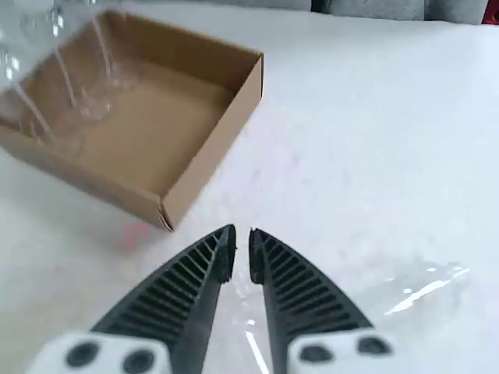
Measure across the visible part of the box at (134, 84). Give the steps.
Physical size: about 17.5 cm
Endpoints: (83, 190), (164, 24)
Size in pixels = sqrt((164 - 83)^2 + (190 - 24)^2) = 185 px
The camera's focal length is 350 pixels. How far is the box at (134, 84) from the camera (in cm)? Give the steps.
Distance = focal length * physical size / size in pixels = 350 * 17.5 / 185 = 33.1 cm
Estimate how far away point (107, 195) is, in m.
0.282
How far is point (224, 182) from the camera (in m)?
0.313
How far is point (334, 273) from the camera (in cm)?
27.5
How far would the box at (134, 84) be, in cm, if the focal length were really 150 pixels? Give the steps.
Distance = focal length * physical size / size in pixels = 150 * 17.5 / 185 = 14.2 cm
